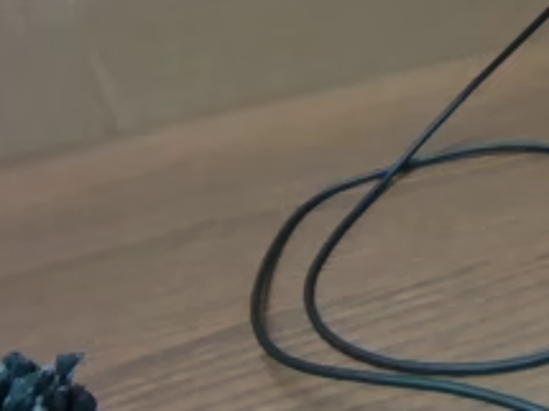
The range from the camera to point (182, 31) is 624mm.
A string stretched from point (251, 59) to point (343, 315) would measure 281mm.
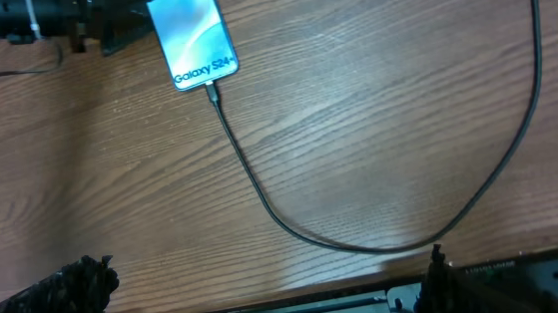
The range from the camera to point (116, 73) is 391mm.
A string stretched from point (285, 18) to point (335, 124) would measure 126mm.
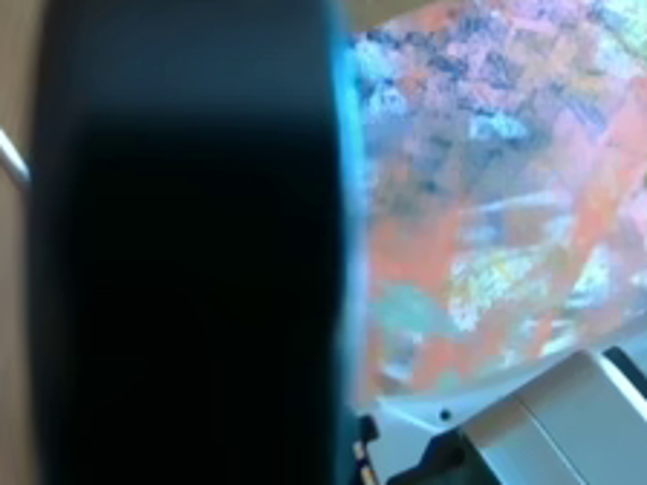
The range from the camera to point (564, 235) is 1195mm.
A string stretched from point (431, 379) to point (501, 111) would measure 400mm.
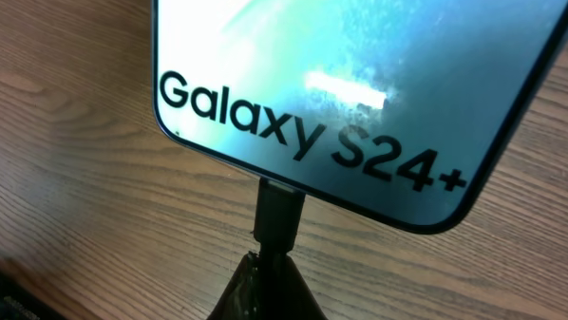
The range from the camera to point (261, 204) is 82mm.
A string stretched from point (204, 162) to point (261, 204) would measure 196mm.
